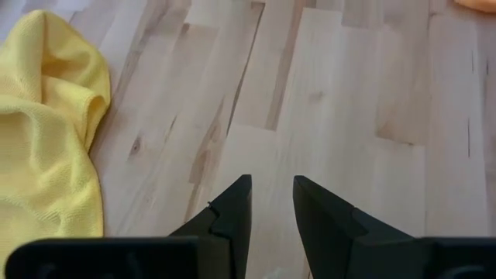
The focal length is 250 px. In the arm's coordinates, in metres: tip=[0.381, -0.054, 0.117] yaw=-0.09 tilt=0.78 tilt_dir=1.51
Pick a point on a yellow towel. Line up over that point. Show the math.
Yellow towel: at (47, 139)
Spot straight below the gripper: (267, 219)
Error right in the picture ≈ -0.195 m
Error up in the picture ≈ 0.067 m
Picture right, in the arm's axes = (cos(yaw), sin(yaw)) = (cos(-0.09), sin(-0.09)) = (0.996, -0.090)
Picture up, in the arm's axes = (-sin(yaw), cos(yaw)) = (0.090, 0.996)
Move = error right × picture right + error up × picture up = -0.195 × (0.996, -0.090) + 0.067 × (0.090, 0.996) = (-0.188, 0.084) m
New position = tip + move = (0.381, -0.054) + (-0.188, 0.084) = (0.193, 0.030) m
Distance to move = √((-0.188)² + 0.084²) = 0.206 m
Lined up before the move (within 0.02 m)? 0.206 ≥ 0.02, so no
